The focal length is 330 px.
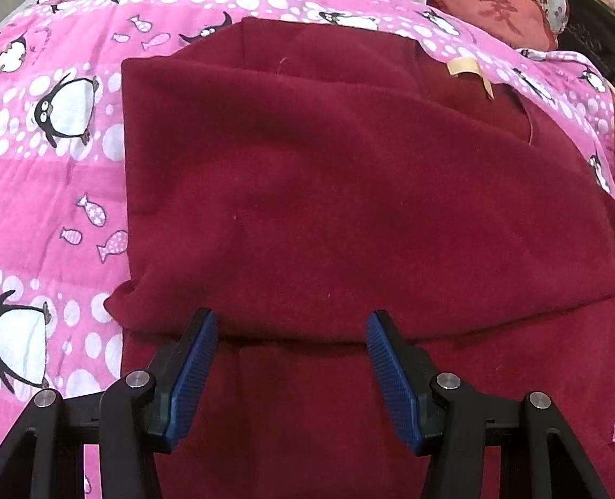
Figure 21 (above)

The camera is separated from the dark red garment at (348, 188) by 5.5 inches.
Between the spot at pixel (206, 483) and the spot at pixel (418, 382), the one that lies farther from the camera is the spot at pixel (206, 483).
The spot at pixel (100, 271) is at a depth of 5.6 inches.
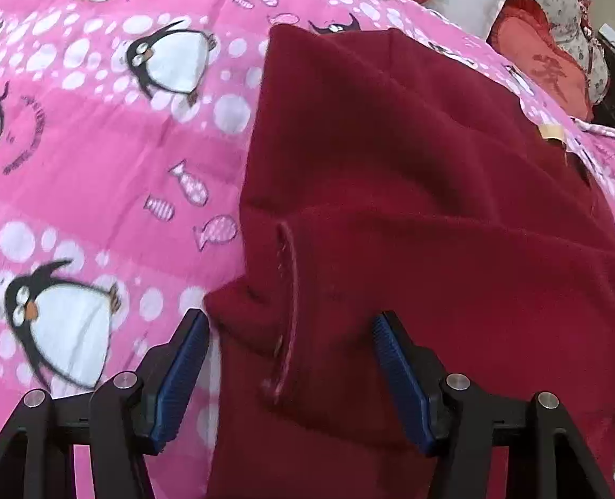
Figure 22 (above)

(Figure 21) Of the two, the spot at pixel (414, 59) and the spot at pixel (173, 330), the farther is the spot at pixel (414, 59).
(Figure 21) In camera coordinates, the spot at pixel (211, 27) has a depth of 7.1 inches.
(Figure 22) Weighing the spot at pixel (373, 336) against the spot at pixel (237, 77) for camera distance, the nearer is the spot at pixel (373, 336).
